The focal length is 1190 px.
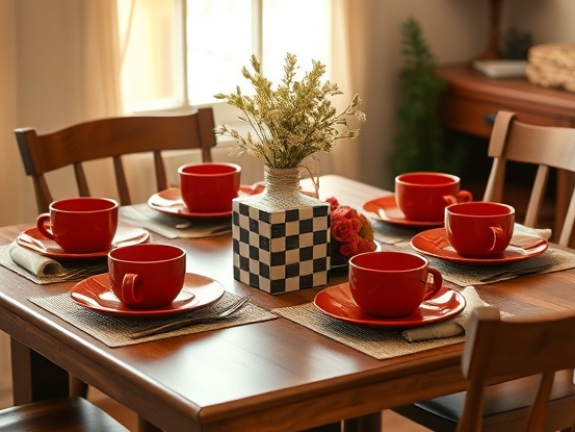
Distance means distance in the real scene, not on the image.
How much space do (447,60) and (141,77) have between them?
1211 millimetres

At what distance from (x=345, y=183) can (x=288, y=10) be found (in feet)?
4.17

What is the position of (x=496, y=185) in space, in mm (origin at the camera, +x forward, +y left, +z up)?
(2646, -466, 67)

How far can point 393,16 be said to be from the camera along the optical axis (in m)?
4.02

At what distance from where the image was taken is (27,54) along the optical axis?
3279 millimetres

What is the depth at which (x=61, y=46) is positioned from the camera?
10.9 feet

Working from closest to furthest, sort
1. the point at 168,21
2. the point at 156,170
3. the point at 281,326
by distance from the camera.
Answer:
the point at 281,326, the point at 156,170, the point at 168,21

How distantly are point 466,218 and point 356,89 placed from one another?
187 cm

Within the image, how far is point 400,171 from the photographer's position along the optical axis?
3980 mm

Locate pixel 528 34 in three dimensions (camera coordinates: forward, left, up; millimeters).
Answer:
(4235, -861, 646)

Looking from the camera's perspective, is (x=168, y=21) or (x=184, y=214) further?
(x=168, y=21)

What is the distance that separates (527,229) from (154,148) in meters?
0.94

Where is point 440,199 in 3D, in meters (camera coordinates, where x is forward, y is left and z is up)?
(2.30, -0.30, 0.03)

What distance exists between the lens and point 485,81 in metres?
3.90

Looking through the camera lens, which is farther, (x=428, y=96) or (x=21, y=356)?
(x=428, y=96)

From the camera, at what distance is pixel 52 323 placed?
1771mm

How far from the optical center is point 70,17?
332cm

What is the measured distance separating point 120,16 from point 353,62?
2.67ft

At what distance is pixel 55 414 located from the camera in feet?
7.22

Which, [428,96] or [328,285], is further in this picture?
[428,96]

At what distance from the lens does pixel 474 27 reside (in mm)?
4243

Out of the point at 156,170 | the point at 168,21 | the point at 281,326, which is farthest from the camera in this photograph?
the point at 168,21

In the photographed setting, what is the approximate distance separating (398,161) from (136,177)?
3.21 ft
